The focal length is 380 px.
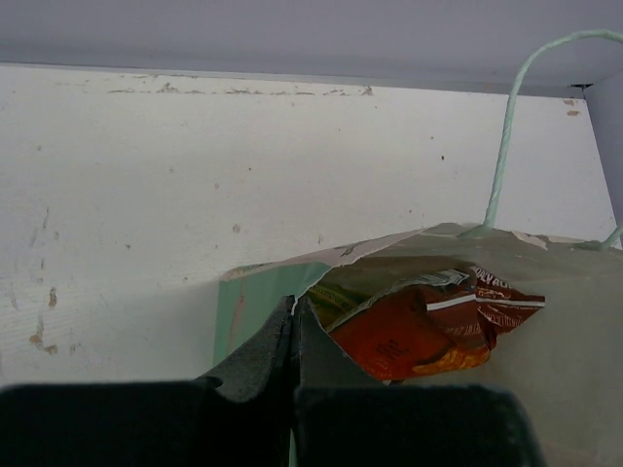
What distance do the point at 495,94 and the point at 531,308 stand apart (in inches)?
15.87

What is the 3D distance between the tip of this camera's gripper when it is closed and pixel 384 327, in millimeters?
96

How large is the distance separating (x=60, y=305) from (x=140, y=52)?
0.796 feet

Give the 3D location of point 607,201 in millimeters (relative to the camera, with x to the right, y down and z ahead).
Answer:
(484, -58, 626)

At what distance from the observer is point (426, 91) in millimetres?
503

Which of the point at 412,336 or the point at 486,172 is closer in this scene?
the point at 412,336

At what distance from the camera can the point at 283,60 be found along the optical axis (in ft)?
1.386

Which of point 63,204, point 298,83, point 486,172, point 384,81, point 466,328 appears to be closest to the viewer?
point 466,328

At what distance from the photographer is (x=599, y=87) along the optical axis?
668 millimetres

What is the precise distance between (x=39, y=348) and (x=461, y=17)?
50.4 centimetres

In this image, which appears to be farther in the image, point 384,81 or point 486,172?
point 486,172

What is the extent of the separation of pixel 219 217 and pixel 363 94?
0.235 metres

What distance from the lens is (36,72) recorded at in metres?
0.327

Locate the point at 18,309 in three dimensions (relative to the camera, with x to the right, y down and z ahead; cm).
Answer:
(-23.6, 5.8, 29.5)

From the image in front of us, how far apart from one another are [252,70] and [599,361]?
410 millimetres

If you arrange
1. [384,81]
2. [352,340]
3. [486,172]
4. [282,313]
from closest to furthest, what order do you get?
1. [282,313]
2. [352,340]
3. [384,81]
4. [486,172]

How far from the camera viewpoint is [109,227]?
0.330 m

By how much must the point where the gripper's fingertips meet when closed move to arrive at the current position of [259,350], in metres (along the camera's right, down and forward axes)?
(-0.006, 0.004, -0.055)

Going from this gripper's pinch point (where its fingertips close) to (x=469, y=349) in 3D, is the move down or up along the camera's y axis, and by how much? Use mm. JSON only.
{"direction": "down", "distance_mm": 49}

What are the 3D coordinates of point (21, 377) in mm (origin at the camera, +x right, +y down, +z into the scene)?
(-228, 108, 289)

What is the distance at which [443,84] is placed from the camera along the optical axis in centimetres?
52.1

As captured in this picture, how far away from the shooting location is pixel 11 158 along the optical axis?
310 millimetres

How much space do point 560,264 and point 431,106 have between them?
31.7 centimetres

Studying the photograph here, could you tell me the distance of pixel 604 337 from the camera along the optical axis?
0.779ft

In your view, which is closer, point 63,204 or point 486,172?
point 63,204

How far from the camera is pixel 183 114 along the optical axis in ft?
1.219

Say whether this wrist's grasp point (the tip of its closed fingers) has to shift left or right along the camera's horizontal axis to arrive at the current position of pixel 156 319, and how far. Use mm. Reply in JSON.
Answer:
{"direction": "left", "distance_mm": 134}
